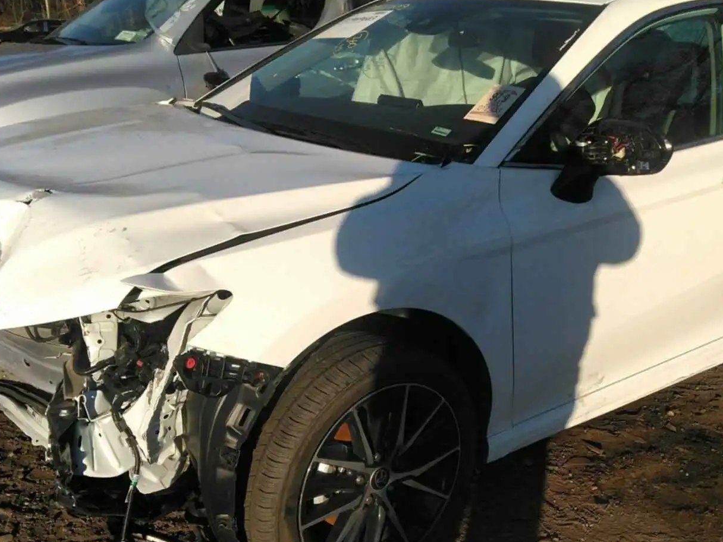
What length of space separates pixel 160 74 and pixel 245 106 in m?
2.03

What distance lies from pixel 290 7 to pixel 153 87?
1369 millimetres

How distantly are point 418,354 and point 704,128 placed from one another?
161 centimetres

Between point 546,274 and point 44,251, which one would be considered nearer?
point 44,251

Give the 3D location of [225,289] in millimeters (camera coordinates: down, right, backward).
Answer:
(48, -343, -2276)

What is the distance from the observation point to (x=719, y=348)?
3.57 metres

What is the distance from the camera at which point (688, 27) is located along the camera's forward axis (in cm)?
341

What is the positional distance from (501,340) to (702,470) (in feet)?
4.16

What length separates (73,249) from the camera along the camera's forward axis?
2343mm

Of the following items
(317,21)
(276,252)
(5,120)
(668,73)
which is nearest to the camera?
(276,252)

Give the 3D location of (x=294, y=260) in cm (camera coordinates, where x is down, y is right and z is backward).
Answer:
(-3, -18, -238)

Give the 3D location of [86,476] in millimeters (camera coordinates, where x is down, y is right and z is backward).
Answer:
(602, -799, -2609)

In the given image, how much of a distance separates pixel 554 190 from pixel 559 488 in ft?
3.91

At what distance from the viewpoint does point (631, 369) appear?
326 centimetres

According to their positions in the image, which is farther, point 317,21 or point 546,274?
point 317,21

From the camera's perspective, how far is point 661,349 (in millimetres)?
3342

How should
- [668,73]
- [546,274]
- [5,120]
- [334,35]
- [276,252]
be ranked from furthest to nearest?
1. [5,120]
2. [334,35]
3. [668,73]
4. [546,274]
5. [276,252]

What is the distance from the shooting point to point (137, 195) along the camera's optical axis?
2.59 metres

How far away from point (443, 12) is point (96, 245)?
1.96 m

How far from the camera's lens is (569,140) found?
2959mm

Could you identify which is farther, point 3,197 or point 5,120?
point 5,120

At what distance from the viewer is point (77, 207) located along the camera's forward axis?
250cm

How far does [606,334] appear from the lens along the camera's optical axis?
3.07 m
